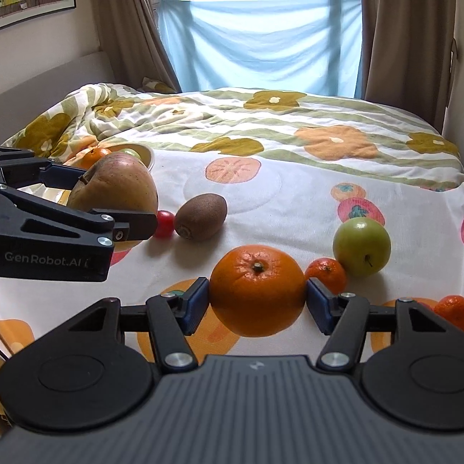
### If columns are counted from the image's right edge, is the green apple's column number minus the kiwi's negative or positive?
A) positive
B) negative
B) negative

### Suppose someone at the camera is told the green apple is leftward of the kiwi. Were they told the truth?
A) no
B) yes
A) no

